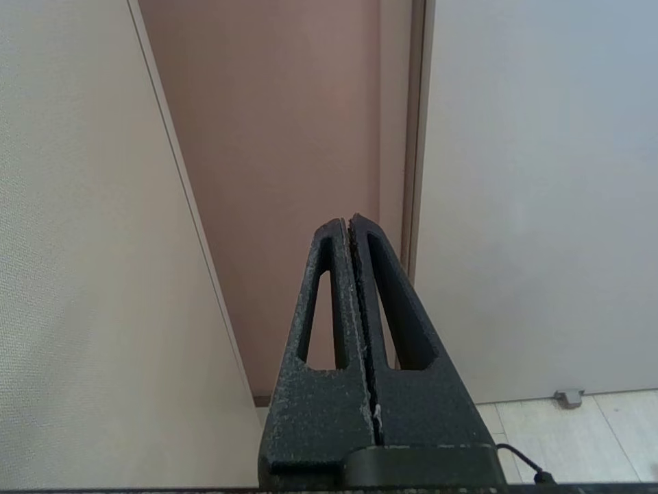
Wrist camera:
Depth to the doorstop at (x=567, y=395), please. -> ~89.4 cm
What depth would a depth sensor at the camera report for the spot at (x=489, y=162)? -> ~59.5 cm
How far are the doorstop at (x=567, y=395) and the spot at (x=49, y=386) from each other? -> ~92.2 cm
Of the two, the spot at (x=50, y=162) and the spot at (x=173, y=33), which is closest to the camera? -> the spot at (x=50, y=162)
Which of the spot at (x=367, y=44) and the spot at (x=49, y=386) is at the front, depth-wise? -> the spot at (x=49, y=386)
